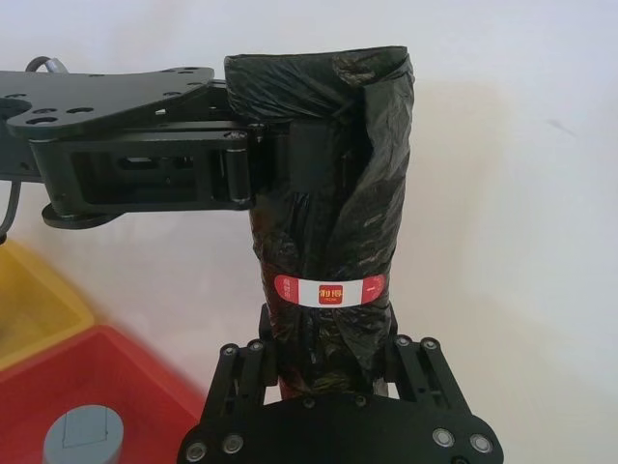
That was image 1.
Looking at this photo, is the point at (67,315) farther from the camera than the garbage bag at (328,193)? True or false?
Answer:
true
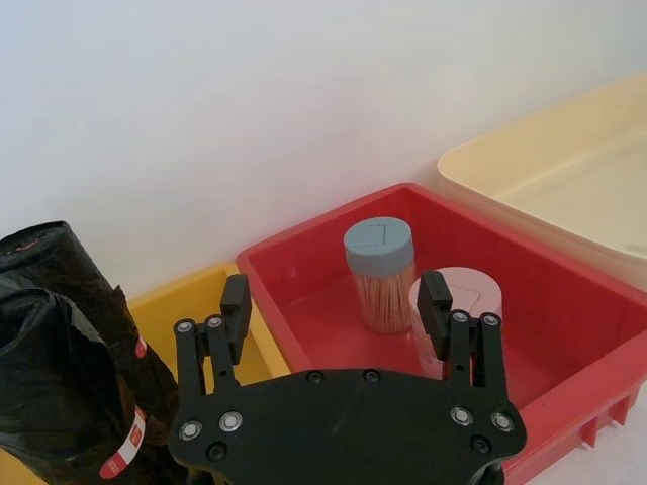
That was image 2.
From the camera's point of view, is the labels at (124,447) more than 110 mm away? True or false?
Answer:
true
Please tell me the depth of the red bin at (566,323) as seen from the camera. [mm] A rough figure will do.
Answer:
240 mm
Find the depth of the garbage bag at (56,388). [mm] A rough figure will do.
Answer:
143 mm
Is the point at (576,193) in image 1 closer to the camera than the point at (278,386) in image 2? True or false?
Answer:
false
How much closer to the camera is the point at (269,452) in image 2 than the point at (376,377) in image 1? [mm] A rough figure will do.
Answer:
47 mm
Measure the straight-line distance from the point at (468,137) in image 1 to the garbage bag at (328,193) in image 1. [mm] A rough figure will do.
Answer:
126 mm
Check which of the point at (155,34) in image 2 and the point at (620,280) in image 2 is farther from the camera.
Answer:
the point at (155,34) in image 2
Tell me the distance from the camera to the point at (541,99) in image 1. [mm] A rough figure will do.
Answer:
175 mm
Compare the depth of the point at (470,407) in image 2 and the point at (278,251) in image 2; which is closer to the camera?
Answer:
the point at (470,407) in image 2
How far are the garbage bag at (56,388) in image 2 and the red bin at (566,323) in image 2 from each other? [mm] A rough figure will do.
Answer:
264 mm
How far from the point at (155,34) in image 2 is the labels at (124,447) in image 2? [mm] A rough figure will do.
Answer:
247 mm
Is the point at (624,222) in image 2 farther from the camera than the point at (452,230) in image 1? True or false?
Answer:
true
